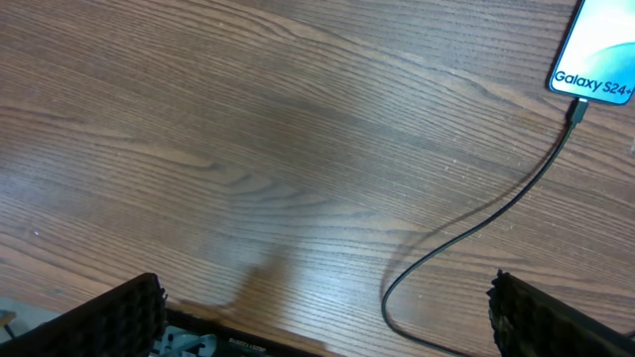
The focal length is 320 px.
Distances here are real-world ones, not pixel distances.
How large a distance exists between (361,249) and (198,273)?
0.649 ft

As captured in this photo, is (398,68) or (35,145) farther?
(35,145)

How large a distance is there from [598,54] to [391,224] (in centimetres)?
24.9

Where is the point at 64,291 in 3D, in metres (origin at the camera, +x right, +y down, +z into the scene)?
(-0.327, 0.144, 0.411)

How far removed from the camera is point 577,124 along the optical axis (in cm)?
31.6

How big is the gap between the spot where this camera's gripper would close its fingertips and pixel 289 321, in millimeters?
335

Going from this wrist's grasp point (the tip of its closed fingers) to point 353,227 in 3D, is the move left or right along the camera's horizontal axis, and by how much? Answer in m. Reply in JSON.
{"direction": "right", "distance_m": 0.040}

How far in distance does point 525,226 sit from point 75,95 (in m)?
0.51

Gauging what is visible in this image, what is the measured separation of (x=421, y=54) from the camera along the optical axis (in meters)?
0.31

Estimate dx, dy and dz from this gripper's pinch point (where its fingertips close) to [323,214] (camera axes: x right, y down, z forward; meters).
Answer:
(0.007, 0.005, 0.263)

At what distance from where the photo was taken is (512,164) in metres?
0.33

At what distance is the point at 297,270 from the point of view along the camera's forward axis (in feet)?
1.24

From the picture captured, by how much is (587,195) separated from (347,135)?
258 mm

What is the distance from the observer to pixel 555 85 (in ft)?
0.99

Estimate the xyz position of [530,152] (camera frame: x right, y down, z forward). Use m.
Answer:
(0.216, -0.028, 0.326)

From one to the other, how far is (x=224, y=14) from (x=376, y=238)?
28.1 centimetres

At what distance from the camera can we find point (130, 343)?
8.1 centimetres

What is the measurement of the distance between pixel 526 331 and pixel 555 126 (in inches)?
12.35

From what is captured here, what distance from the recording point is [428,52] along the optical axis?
309 millimetres

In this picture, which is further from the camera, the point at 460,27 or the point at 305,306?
the point at 305,306

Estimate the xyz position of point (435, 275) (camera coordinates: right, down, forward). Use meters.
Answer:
(0.133, 0.109, 0.367)

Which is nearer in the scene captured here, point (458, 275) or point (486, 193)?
point (486, 193)

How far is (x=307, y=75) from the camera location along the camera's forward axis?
1.060ft

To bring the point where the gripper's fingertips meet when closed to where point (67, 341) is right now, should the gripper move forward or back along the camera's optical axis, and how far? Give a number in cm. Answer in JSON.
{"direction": "back", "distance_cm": 3.5}

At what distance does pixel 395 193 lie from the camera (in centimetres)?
34.7
